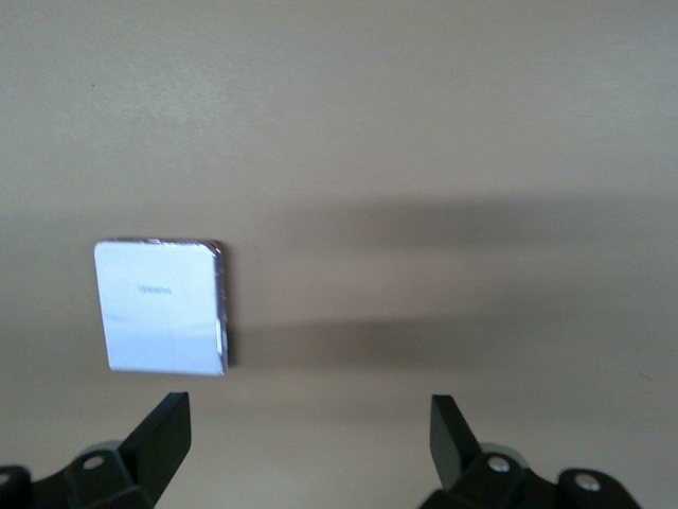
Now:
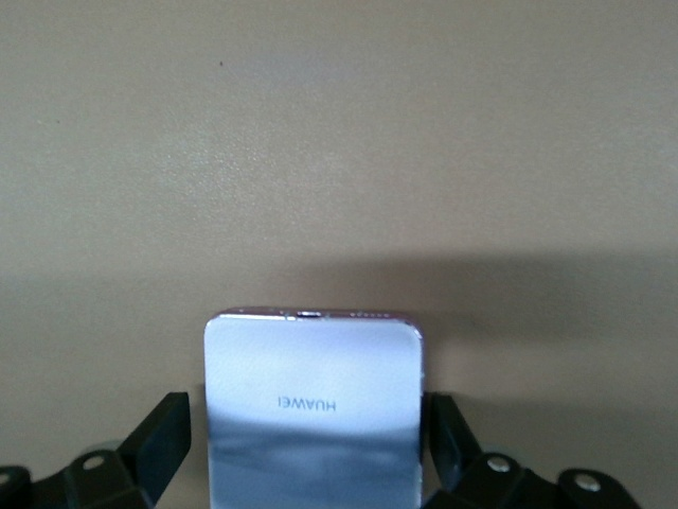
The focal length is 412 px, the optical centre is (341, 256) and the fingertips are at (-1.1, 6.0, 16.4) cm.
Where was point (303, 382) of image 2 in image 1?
[152, 279]
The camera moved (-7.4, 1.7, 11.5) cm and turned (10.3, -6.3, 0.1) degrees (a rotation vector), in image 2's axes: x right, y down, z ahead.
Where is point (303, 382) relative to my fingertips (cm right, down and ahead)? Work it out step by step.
Same point in image 1: (152, 279)
Lens distortion: small
Without the rotation = (152, 279) rotated by (-10.3, 6.3, -0.1) degrees = (200, 353)
Disparity in x = 200 − 303 = -103 px
Pixels from centre = 200 − 341 = -141 px
Depth = (focal length × move right − pixels from centre × move ahead) ÷ disparity = (412 × (-7.4) − (-141) × 11.5) ÷ (-103) = (-3048.8 − (-1621.5)) ÷ (-103) = -1427.3 ÷ (-103) = 13.9 cm
Right of the camera = (x − centre x) × depth ÷ focal length = (303 − 341) × 13.9 ÷ 412 = -1.3 cm
Down from the camera = (y − centre y) × depth ÷ focal length = (382 − 256) × 13.9 ÷ 412 = 4.3 cm
Offset = (right, down, depth) − fingertips = (-1.3, 4.3, 13.9) − (-1.1, 6.0, 16.4) = (-0.2, -1.7, -2.5) cm
Would the fingertips close on that exact spot? no
